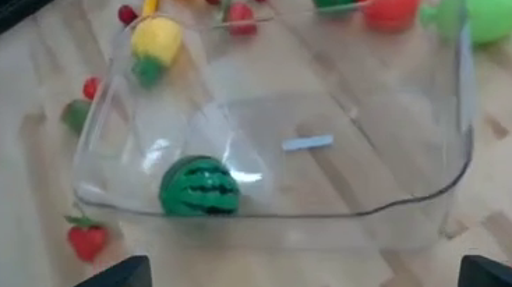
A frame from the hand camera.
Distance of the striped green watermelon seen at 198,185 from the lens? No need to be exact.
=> approx. 33 cm
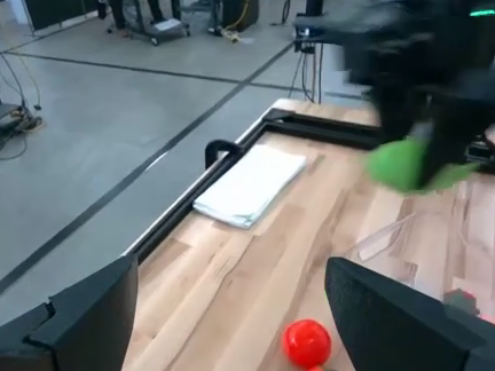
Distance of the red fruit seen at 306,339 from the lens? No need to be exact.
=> approx. 39 cm
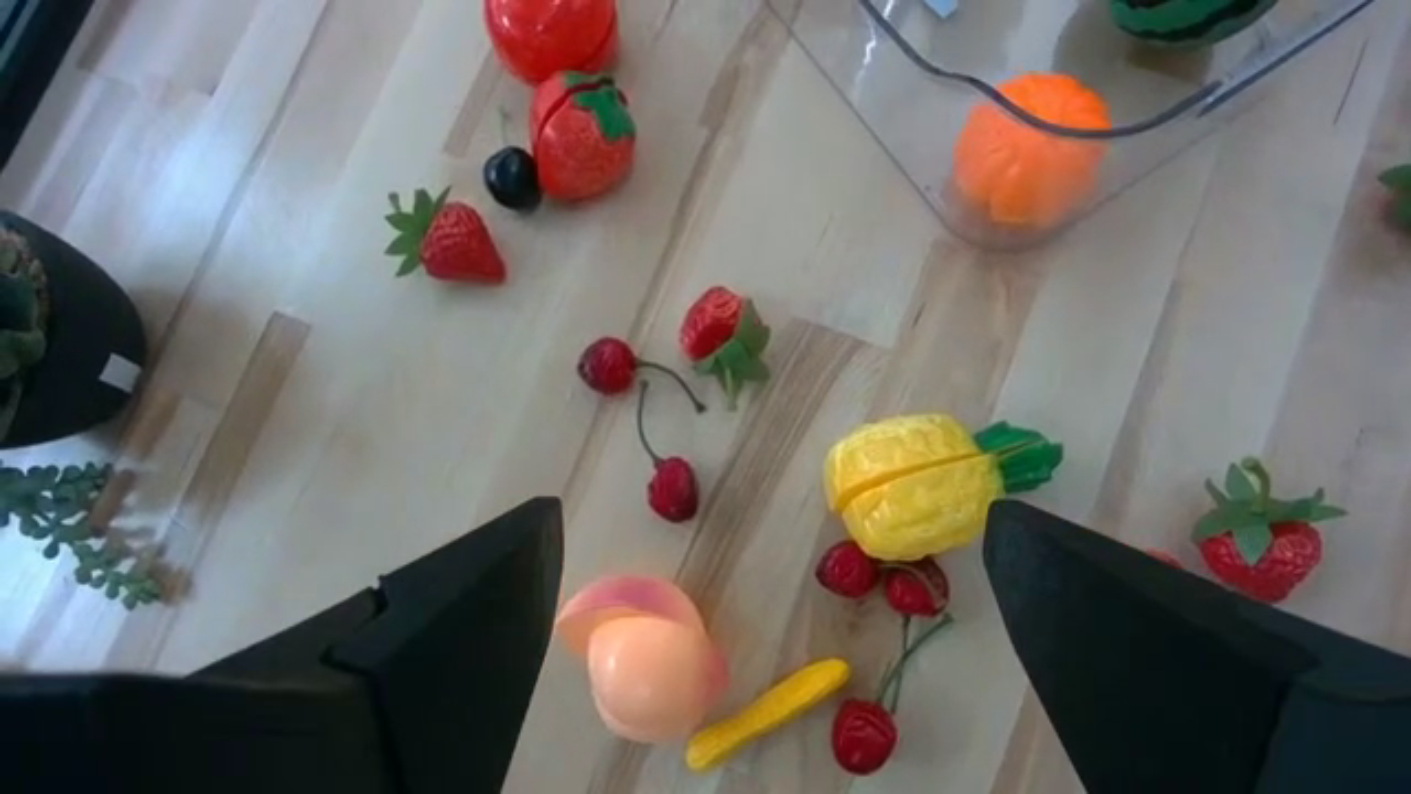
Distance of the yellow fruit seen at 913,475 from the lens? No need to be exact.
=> approx. 23 cm
